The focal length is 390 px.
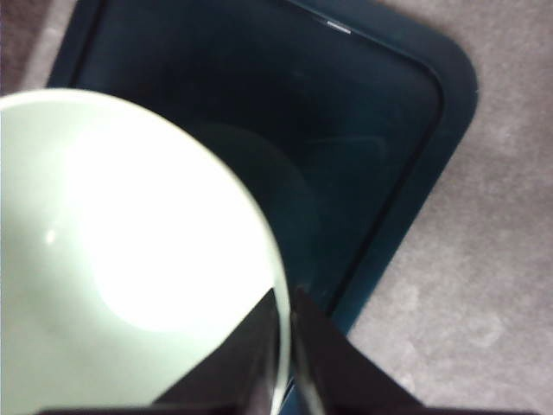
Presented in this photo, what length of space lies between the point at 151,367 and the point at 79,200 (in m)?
0.071

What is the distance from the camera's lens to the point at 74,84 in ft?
0.547

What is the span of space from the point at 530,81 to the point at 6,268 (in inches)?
8.14

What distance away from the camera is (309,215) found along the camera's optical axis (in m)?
0.158

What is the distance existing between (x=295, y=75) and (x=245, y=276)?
0.079 m

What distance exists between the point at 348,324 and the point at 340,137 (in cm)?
7.5

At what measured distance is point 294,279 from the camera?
0.532 feet

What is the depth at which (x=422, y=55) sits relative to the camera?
140 mm

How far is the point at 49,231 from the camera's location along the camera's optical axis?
154 mm

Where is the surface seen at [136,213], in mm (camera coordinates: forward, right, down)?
(156, -59, 3)

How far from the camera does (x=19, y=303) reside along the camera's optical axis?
0.150 meters

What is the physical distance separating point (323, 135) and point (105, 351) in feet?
0.402

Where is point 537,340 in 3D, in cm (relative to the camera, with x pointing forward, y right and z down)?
(15.4, 10.0, 5.3)

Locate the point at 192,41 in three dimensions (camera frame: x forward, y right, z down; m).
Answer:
(0.157, -0.037, -0.066)

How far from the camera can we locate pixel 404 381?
0.164 metres

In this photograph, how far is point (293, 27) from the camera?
15.1cm

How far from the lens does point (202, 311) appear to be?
158 millimetres
